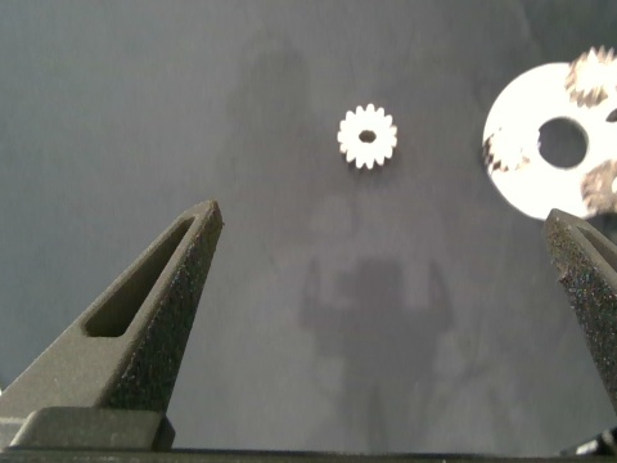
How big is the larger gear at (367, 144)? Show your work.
True size ≈ 5.6 cm
Endpoints: (367, 106), (367, 167)
Apparent size = 167 − 106 = 61 px
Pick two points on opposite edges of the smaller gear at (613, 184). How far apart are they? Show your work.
True size ≈ 4.7 cm
Endpoints: (612, 160), (615, 212)
Apparent size = √((615 − 612)² + (212 − 160)²) = 52 px
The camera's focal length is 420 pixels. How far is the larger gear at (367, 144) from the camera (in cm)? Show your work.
Distance = focal length × true size / apparent size = 420 × 5.6 / 61 = 38.6 cm
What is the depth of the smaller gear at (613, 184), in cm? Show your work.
Distance = focal length × true size / apparent size = 420 × 4.7 / 52 = 38.0 cm
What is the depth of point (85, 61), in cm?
38.6
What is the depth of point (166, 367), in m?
0.087
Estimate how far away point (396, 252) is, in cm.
37.9
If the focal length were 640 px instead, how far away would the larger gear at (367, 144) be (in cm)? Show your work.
Distance = focal length × true size / apparent size = 640 × 5.6 / 61 = 58.8 cm
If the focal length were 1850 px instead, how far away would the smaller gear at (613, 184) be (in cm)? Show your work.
Distance = focal length × true size / apparent size = 1850 × 4.7 / 52 = 167.2 cm
